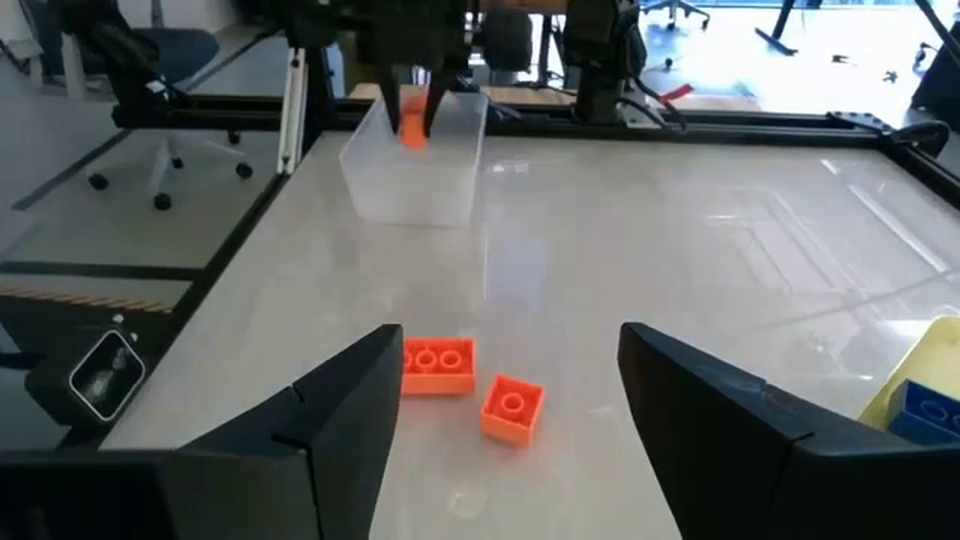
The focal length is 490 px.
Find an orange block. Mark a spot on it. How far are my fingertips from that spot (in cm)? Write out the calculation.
Where the fingertips would meet: at (524, 348), depth ≈ 10.9 cm
Orange block: at (515, 398), depth ≈ 29.6 cm
Ahead = object depth − fingertip depth = 29.6 − 10.9 = 18.7 cm
Right of the fingertips ≈ 1.2 cm
Down from the fingertips ≈ 6.2 cm
Total distance = √(ahead² + right² + down²) = √(18.7² + 1.2² + 6.2²) = 19.7 cm
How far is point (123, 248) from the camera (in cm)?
184.0
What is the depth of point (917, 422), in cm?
28.2
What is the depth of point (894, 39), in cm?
337.1
